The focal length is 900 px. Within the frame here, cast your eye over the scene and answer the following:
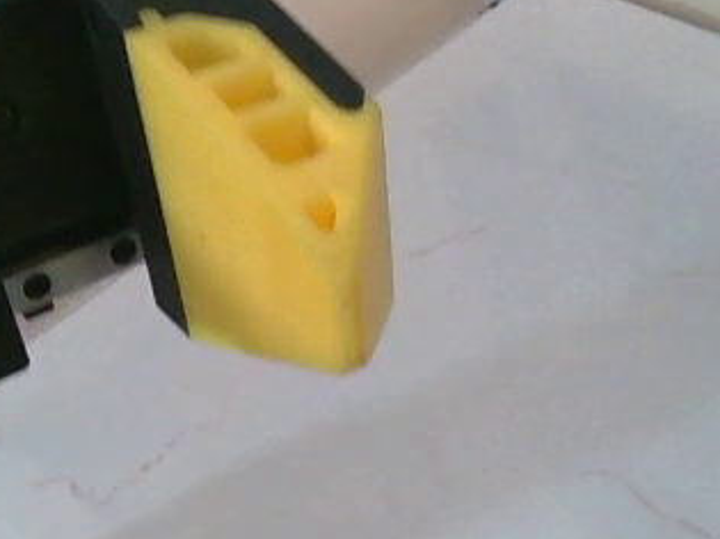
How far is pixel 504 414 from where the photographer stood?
0.537 m

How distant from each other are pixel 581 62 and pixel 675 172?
150 mm

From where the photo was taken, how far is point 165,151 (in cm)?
14.2

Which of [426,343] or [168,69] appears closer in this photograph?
[168,69]

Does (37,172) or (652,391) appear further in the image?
(652,391)

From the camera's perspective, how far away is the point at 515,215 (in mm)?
646

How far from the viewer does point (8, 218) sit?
15.5 cm

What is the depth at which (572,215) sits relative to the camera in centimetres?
62.8

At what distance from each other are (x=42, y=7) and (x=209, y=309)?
0.057 metres

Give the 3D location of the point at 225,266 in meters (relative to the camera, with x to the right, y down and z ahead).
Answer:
(-0.021, -0.001, 0.138)

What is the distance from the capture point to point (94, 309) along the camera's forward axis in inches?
28.78

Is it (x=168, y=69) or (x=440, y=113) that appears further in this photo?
(x=440, y=113)

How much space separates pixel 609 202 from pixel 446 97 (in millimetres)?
190

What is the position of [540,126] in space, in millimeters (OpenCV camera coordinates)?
(129, -103, 699)

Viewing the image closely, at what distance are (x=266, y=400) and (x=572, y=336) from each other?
0.199 meters

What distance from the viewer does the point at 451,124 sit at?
0.737m

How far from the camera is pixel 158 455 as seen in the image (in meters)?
0.599

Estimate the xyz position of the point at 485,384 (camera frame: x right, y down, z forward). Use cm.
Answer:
(7.4, 7.0, 55.6)

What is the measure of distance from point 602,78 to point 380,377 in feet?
0.965

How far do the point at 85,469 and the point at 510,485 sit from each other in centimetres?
29.9

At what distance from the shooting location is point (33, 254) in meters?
0.162

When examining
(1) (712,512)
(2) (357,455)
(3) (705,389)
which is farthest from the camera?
(2) (357,455)

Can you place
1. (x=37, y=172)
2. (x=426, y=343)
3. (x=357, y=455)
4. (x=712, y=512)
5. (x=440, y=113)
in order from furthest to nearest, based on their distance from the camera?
(x=440, y=113) > (x=426, y=343) > (x=357, y=455) > (x=712, y=512) > (x=37, y=172)
